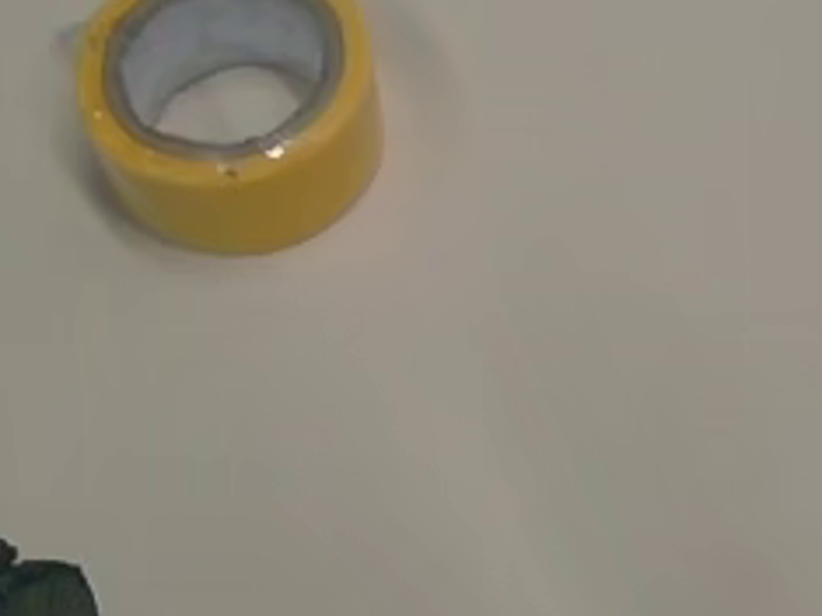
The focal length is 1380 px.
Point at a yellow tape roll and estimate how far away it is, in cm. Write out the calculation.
Location: (215, 12)
Endpoints: (86, 120), (377, 84)
Size in the image = √((377 - 86)² + (120 - 84)²) = 293 px
Physical size ≈ 4.2 cm
Depth = focal length · physical size / size in the image = 1380 · 4.2 / 293 = 19.8 cm
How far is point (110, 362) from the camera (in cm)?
19.6
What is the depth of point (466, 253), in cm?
20.3
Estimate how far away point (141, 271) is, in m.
0.20
